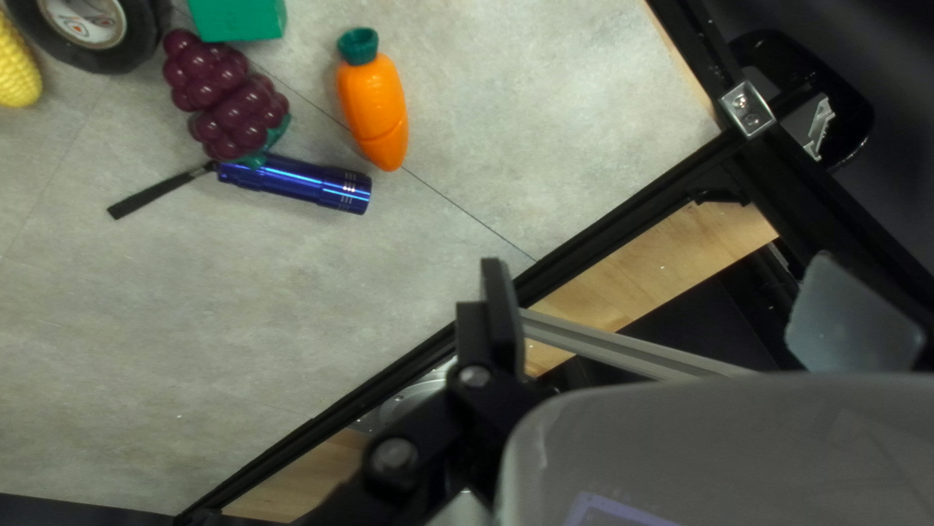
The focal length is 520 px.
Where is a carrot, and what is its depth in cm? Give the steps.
Position in the image: (371, 94)
Opposite edges: (354, 29), (391, 170)
Span in the image = sqrt((391 - 354)^2 + (170 - 29)^2) = 146 px
True span ≈ 7.9 cm
Depth = focal length * true span / span in the image = 520 * 7.9 / 146 = 28.1 cm
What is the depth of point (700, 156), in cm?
36.1
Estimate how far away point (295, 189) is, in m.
0.314
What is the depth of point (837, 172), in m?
0.387
